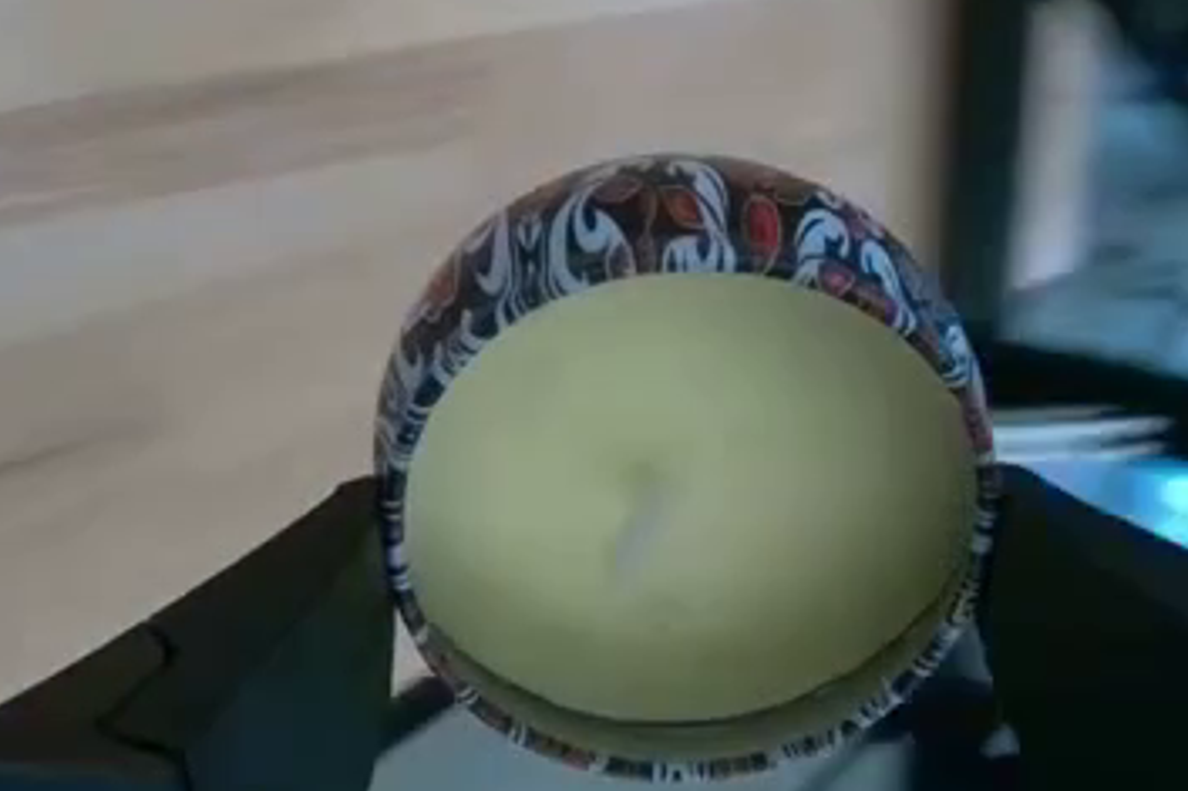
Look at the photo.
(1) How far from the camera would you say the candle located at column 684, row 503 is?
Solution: 0.106 m
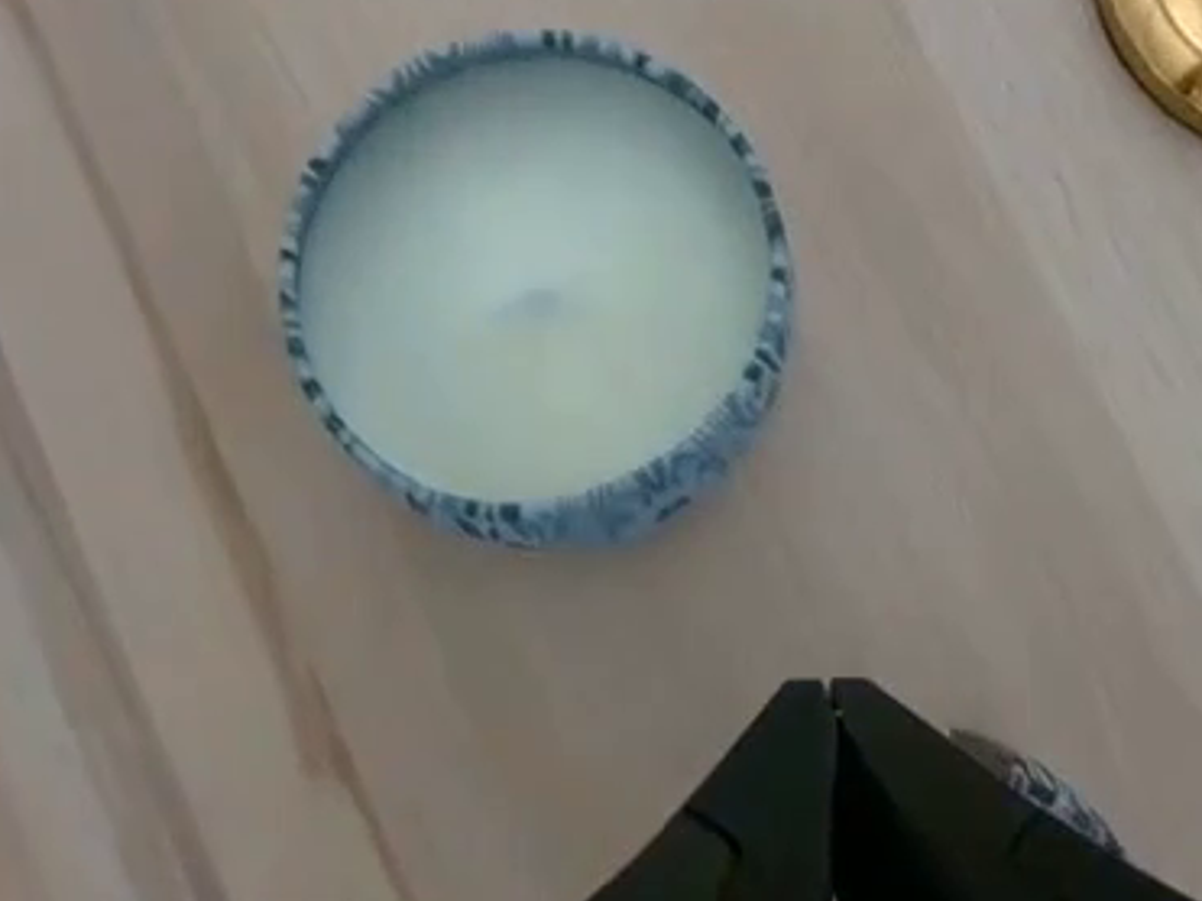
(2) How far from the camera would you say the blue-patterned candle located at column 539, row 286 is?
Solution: 0.127 m
